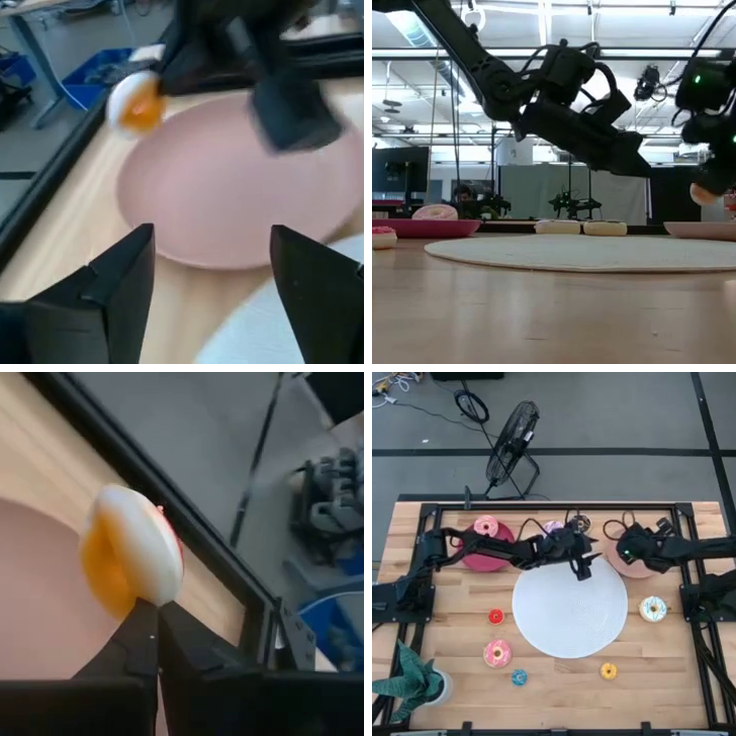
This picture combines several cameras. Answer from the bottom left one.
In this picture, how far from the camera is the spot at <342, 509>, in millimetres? 2516 millimetres
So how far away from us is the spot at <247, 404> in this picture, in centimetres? 288 centimetres
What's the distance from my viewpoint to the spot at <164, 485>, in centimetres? 24 centimetres
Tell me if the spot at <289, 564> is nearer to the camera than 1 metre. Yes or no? no
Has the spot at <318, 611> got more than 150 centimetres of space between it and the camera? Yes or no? yes
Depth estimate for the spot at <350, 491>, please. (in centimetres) 259 centimetres
